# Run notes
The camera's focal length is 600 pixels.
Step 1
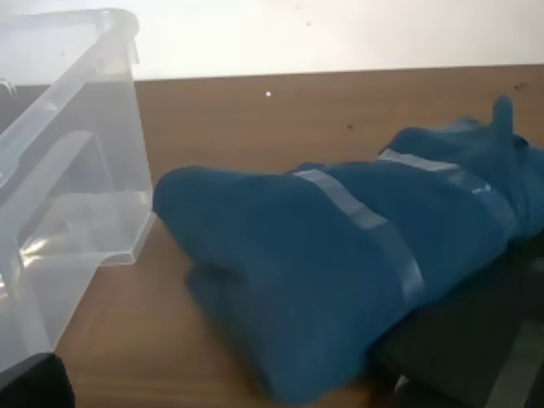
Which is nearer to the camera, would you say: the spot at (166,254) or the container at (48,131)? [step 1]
The container at (48,131).
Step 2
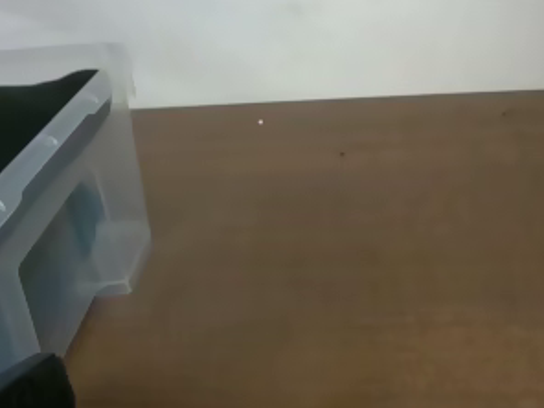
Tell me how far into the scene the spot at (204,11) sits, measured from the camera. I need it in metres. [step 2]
0.596 m.
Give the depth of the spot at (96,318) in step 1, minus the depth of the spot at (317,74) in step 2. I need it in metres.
-0.255 m.
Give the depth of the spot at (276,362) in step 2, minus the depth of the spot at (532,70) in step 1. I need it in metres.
-0.227 m.
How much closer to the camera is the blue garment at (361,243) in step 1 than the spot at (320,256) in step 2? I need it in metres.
0.135 m.
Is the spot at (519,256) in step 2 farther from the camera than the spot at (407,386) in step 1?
Yes.
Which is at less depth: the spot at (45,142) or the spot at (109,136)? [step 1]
The spot at (45,142).
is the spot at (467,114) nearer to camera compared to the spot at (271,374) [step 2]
No.
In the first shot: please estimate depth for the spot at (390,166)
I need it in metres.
0.310 m.
